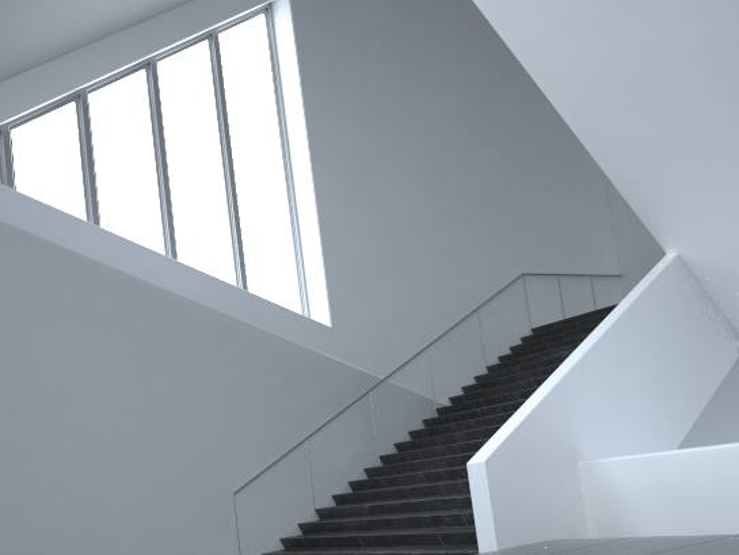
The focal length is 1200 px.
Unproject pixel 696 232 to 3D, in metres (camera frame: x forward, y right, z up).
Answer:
(15.88, 4.39, 0.60)

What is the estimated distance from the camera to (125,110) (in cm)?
1880

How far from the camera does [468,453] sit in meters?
16.9

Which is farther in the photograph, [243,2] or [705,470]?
[243,2]

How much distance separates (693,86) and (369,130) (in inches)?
368

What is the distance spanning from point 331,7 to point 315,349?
6.27 meters

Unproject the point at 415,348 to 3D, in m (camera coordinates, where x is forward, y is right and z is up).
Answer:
(21.18, 0.82, -1.24)

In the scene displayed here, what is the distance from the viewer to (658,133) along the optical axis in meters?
14.2

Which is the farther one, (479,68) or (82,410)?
(479,68)

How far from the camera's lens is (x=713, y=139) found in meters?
13.6

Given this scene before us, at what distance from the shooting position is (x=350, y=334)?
66.3ft

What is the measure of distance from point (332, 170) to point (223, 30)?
9.74ft

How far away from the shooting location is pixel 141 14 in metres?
18.4

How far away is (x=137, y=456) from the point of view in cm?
1704

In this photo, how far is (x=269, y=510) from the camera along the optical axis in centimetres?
1836

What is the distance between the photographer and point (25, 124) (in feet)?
57.5

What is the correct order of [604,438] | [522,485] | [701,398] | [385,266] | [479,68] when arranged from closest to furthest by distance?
[522,485], [604,438], [701,398], [385,266], [479,68]

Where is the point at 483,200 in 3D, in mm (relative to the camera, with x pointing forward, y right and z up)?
(23284, 2221, 1505)

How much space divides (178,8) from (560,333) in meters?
8.61

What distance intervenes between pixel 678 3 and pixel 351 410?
10071 millimetres

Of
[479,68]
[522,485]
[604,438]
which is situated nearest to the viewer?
[522,485]

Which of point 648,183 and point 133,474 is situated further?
point 133,474

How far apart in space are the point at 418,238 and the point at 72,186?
21.5 feet
